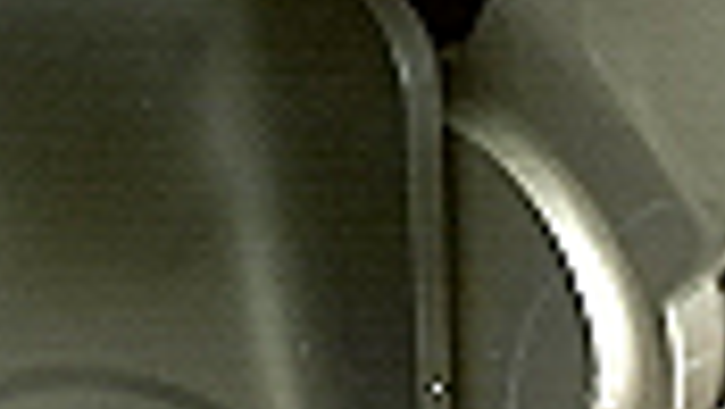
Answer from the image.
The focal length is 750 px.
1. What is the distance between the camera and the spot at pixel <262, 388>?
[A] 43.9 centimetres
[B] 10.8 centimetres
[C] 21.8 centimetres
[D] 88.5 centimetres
[C] 21.8 centimetres
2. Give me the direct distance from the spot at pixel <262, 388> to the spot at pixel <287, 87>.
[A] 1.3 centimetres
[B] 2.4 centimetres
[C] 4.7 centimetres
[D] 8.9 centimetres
[D] 8.9 centimetres
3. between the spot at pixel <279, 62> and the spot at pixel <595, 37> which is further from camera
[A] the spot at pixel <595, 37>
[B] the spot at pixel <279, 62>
[B] the spot at pixel <279, 62>
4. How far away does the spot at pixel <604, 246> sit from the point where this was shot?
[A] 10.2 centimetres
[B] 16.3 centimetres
[B] 16.3 centimetres
